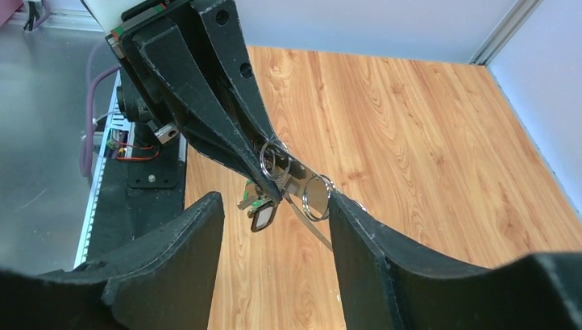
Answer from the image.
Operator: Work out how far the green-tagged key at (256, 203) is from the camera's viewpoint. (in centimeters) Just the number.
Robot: 24.1
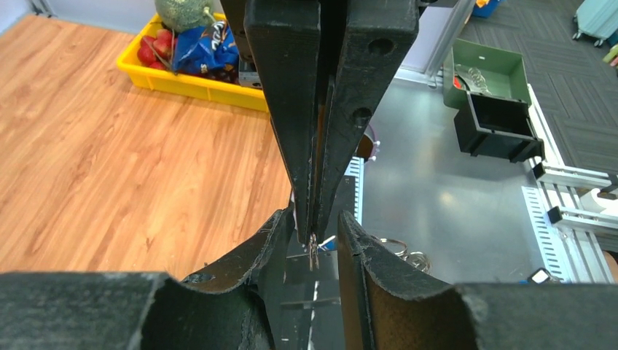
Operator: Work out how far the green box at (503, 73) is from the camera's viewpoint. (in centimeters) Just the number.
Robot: 84.7
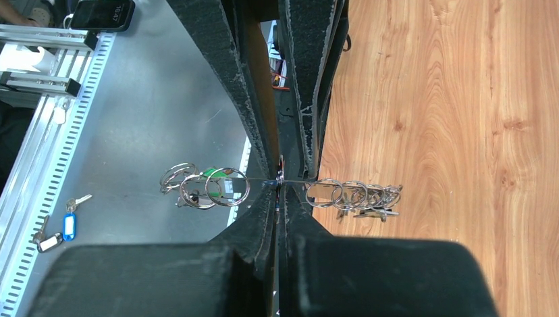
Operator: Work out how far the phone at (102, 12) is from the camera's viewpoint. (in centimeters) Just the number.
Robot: 61.6
